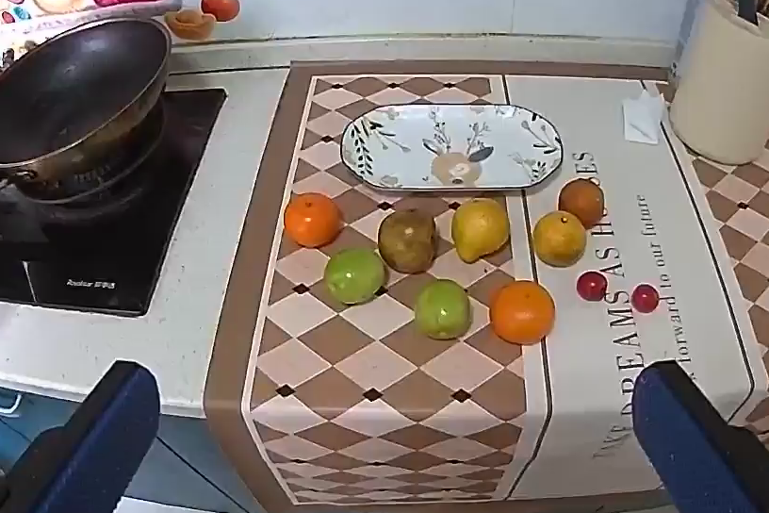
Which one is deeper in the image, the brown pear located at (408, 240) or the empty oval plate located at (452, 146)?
The empty oval plate.

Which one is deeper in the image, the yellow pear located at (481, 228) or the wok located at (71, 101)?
The wok.

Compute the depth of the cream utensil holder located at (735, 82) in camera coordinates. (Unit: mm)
About 629 mm.

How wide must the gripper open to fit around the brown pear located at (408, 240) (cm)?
About 6.1 cm.

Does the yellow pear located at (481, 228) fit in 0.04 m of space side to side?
No.

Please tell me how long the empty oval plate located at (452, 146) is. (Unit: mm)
About 285 mm.

